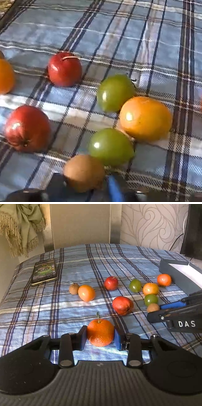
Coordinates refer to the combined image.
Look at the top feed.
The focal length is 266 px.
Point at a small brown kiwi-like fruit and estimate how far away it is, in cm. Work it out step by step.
Pixel: (84, 171)
Opposite edges: (76, 155), (93, 189)
Apparent size = √((93 − 76)² + (189 − 155)²) = 38 px
Physical size ≈ 2.4 cm
Depth = focal length × physical size ÷ apparent size = 266 × 2.4 ÷ 38 = 16.8 cm
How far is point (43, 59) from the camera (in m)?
0.27
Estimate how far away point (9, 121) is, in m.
0.18
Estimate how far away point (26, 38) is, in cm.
30.1
